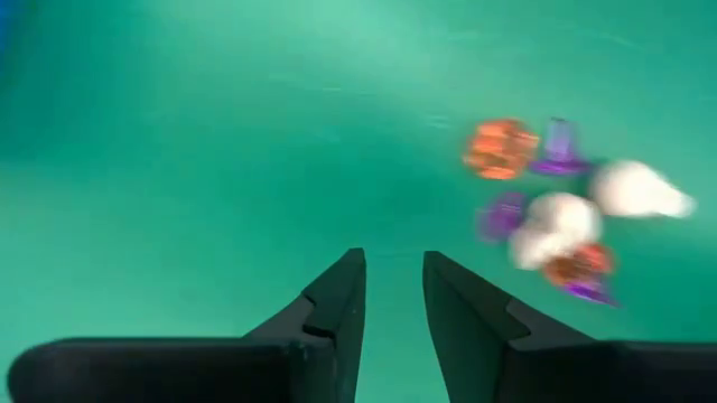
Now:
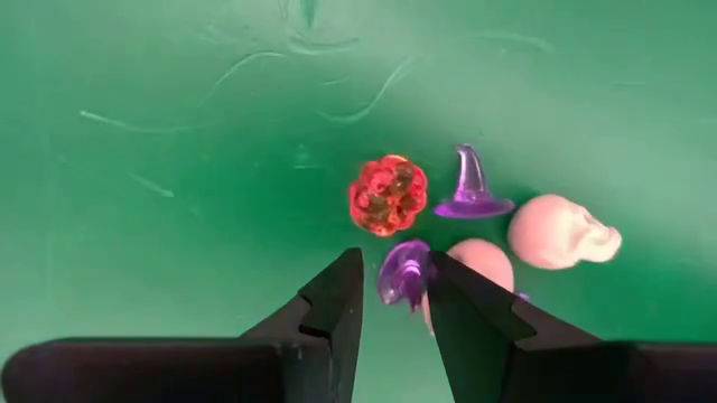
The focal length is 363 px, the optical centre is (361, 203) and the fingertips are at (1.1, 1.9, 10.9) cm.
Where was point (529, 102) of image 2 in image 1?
[613, 85]
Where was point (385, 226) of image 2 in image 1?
[494, 173]
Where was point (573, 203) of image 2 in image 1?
[647, 168]
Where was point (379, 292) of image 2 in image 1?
[480, 230]
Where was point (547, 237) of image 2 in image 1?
[624, 191]
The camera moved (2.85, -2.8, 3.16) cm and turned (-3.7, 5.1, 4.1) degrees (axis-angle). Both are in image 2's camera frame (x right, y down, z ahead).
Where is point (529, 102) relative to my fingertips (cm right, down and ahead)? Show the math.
Same point in image 1: (613, 85)
Lens distortion: small
Corrected for the turn = (613, 85) rotated by (3.7, -5.1, -4.1) degrees = (564, 50)
Disparity in y = 50 - 102 = -52 px
Pixels from centre = 50 - 203 = -153 px
Depth = (focal length * move down - pixels from centre * move ahead) / disparity = (363 * (-2.8) - (-153) * 3.16) / (-52) = (-1016.4 - (-483.48)) / (-52) = -532.92 / (-52) = 10.2 cm
Right of the camera = (x - centre x) * depth / focal length = (529 - 361) * 10.2 / 363 = 4.7 cm
Down from the camera = (y - centre y) * depth / focal length = (102 - 203) * 10.2 / 363 = -2.8 cm
From the fingertips = (right, down, depth) - fingertips = (4.7, -2.8, 10.2) - (1.1, 1.9, 10.9) = (3.6, -4.7, -0.7) cm
Would the fingertips close on that exact spot? no
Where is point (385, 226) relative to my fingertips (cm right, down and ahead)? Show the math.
Same point in image 1: (494, 173)
Lens distortion: small
Corrected for the turn = (494, 173) rotated by (3.7, -5.1, -4.1) degrees = (456, 142)
Disparity in y = 142 - 226 = -84 px
Pixels from centre = 142 - 203 = -61 px
Depth = (focal length * move down - pixels from centre * move ahead) / disparity = (363 * (-2.8) - (-61) * 3.16) / (-84) = (-1016.4 - (-192.76)) / (-84) = -823.64 / (-84) = 9.8 cm
Right of the camera = (x - centre x) * depth / focal length = (385 - 361) * 9.8 / 363 = 0.6 cm
Down from the camera = (y - centre y) * depth / focal length = (226 - 203) * 9.8 / 363 = 0.6 cm
From the fingertips = (right, down, depth) - fingertips = (0.6, 0.6, 9.8) - (1.1, 1.9, 10.9) = (-0.5, -1.3, -1.1) cm
Would the fingertips close on that exact spot? maybe
